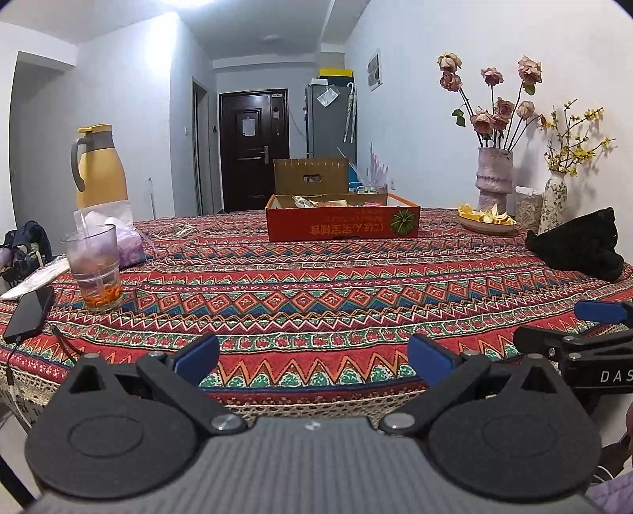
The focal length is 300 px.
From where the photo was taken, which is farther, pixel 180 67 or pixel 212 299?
pixel 180 67

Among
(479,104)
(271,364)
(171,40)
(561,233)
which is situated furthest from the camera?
(171,40)

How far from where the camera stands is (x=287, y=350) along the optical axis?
27.0cm

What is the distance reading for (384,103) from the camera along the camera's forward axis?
2.139 meters

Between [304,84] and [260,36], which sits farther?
[304,84]

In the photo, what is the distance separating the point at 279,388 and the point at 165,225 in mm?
759

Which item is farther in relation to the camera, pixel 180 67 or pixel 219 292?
pixel 180 67

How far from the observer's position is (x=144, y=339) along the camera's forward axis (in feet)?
0.913

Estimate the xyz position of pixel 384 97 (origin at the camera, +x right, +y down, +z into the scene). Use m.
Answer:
(0.575, -1.360, 2.106)

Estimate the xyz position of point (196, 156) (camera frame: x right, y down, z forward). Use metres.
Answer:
(-1.581, -1.424, 3.551)

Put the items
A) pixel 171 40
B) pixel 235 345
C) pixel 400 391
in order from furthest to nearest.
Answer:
pixel 171 40
pixel 235 345
pixel 400 391

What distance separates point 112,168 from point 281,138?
4.556 m

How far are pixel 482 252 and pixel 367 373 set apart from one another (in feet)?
1.418

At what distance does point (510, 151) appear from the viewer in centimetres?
76.7

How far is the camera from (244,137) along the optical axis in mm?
4608

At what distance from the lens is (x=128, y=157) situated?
2.507 meters

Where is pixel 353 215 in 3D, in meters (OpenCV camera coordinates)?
(0.079, -0.099, 0.598)

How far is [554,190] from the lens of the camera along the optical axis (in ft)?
1.815

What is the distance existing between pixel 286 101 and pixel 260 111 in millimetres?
463

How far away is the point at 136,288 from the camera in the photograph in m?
0.389

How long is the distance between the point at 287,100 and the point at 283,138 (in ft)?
2.256

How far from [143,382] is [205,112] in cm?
466.9

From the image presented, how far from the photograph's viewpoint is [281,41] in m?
3.395
